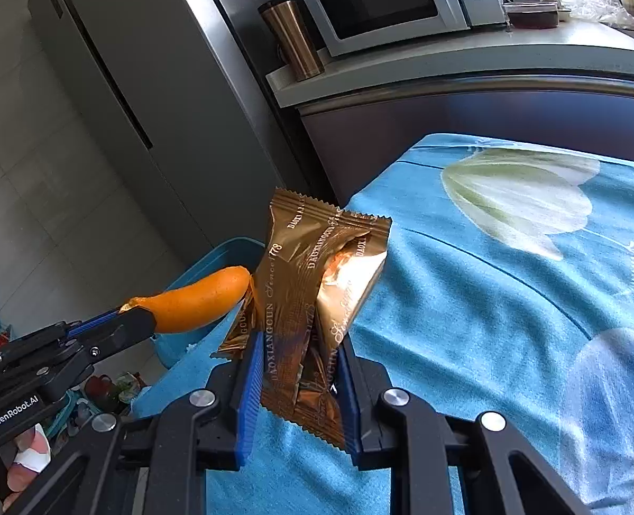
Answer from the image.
Operator: what depth is the spot at <171, 486> at
A) 92 mm B) 34 mm C) 66 mm D) 47 mm
Robot: D
Operator: Has the spot at <154, 85> got more than 500 mm of space between it and the camera?
A) No B) Yes
Robot: B
Operator: I'd like the distance from the camera to the spot at <102, 355>.
A) 134 mm B) 222 mm C) 82 mm
Robot: A
Operator: Which is closest to the camera between the spot at <478, 250> and the spot at <339, 28>?
A) the spot at <478, 250> B) the spot at <339, 28>
Robot: A
